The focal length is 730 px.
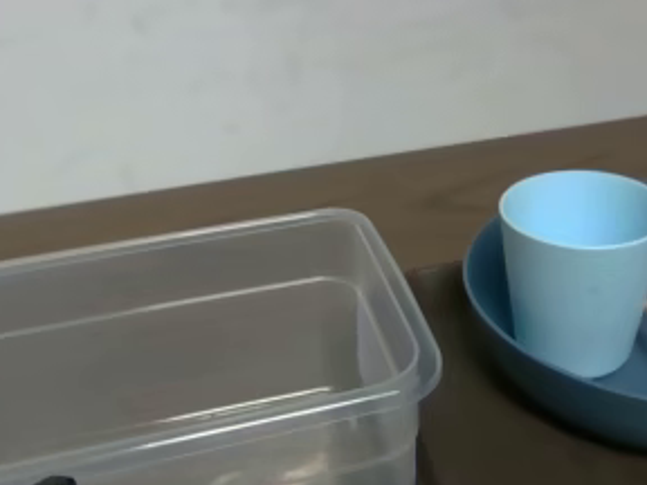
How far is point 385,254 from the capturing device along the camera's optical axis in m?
0.29

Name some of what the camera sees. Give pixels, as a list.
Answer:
- clear tub (50,409)

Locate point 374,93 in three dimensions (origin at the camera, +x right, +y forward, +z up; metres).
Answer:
(0.042, 0.595, 0.121)

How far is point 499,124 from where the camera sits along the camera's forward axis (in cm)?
62.6

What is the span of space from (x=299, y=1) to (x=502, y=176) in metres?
0.20

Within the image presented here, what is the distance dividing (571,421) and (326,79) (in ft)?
1.16

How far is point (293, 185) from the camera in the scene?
1.948 ft

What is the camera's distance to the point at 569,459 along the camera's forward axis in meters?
0.31

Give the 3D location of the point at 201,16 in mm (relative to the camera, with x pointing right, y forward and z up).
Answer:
(-89, 547, 166)

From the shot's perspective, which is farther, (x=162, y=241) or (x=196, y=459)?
(x=162, y=241)

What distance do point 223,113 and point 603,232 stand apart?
33.2 centimetres

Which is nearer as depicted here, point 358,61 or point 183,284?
point 183,284

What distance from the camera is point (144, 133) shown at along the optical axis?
1.902 feet

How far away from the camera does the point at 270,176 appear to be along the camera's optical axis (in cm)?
61.0

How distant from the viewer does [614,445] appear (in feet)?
1.03

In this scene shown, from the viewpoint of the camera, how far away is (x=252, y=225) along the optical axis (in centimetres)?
33.0

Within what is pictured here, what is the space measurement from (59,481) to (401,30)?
530 millimetres
